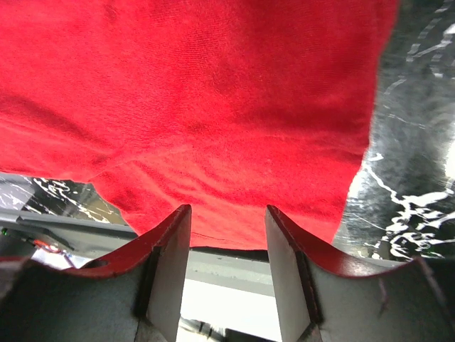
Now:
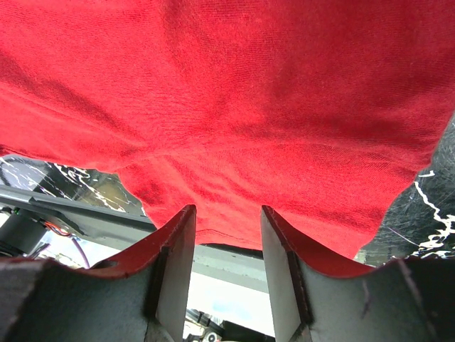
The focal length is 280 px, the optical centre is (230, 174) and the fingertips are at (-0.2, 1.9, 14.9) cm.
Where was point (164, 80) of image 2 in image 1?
[118, 86]
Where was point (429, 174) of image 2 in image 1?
[378, 158]
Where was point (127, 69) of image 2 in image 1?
[83, 79]
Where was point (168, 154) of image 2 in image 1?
[136, 159]
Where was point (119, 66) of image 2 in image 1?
[76, 76]
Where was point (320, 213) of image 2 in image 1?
[287, 205]
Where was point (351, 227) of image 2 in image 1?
[317, 217]
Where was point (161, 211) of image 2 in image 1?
[140, 218]
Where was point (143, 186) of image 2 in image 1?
[118, 193]
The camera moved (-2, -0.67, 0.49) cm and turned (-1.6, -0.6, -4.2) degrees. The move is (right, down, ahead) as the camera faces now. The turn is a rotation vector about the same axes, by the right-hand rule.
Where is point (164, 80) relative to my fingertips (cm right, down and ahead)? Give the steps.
In image 1: (118, 86)
Lens distortion: small
Without the rotation = (118, 86) rotated by (1.6, 0.6, 4.2) degrees = (127, 70)
Shift in x = 127 - 164 = -37 px
Pixels from centre = 127 - 230 = -103 px
Depth = (focal length × move right - pixels from centre × move ahead) / shift = (280 × (-2) - (-103) × 0.49) / (-37) = (-560 - (-50.47)) / (-37) = -509.53 / (-37) = 13.8 cm
Right of the camera = (x - centre x) × depth / focal length = (164 - 230) × 13.8 / 280 = -3.3 cm
Down from the camera = (y - centre y) × depth / focal length = (80 - 174) × 13.8 / 280 = -4.6 cm
From the fingertips = (right, down, depth) - fingertips = (-3.3, -4.6, 13.8) - (-0.2, 1.9, 14.9) = (-3.1, -6.5, -1.1) cm
Would the fingertips close on that exact spot? no
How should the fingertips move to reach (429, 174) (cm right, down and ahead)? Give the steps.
In image 1: (378, 158)
Lens distortion: small
Without the rotation = (378, 158) rotated by (1.6, 0.6, 4.2) degrees = (383, 161)
Shift in x = 383 - 429 = -46 px
Pixels from centre = 383 - 230 = 153 px
Depth = (focal length × move right - pixels from centre × move ahead) / shift = (280 × (-2) - 153 × 0.49) / (-46) = (-560 - 74.97) / (-46) = -634.97 / (-46) = 13.8 cm
Right of the camera ≈ 10.0 cm
Down from the camera ≈ 0.0 cm
From the fingertips = (right, down, depth) - fingertips = (10.0, 0.0, 13.8) - (-0.2, 1.9, 14.9) = (10.2, -1.9, -1.1) cm
Would the fingertips close on that exact spot? no
